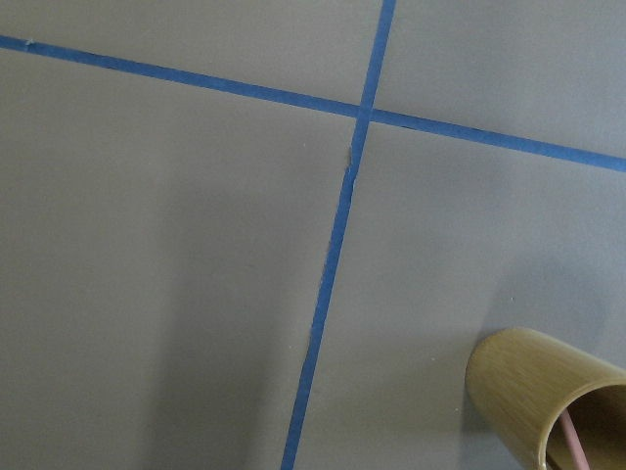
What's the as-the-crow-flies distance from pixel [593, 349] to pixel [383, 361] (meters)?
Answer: 0.163 m
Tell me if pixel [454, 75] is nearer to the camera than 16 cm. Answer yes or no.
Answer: No
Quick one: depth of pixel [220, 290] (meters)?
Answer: 0.367 m
